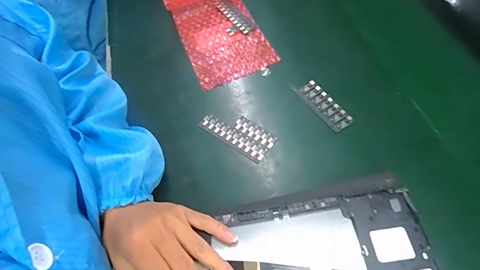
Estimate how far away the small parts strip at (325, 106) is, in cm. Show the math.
Edges: (291, 84), (340, 131)
Actual size ≈ 8.8 cm
Size in pixels = √((340 − 291)² + (131 − 84)²) = 68 px
Focal length ≈ 310 px
Distance = focal length × actual size / size in pixels = 310 × 8.8 / 68 = 40.1 cm
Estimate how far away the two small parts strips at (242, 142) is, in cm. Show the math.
Edges: (204, 116), (265, 155)
Actual size ≈ 9.2 cm
Size in pixels = √((265 − 204)² + (155 − 116)²) = 72 px
Distance = focal length × actual size / size in pixels = 310 × 9.2 / 72 = 39.6 cm
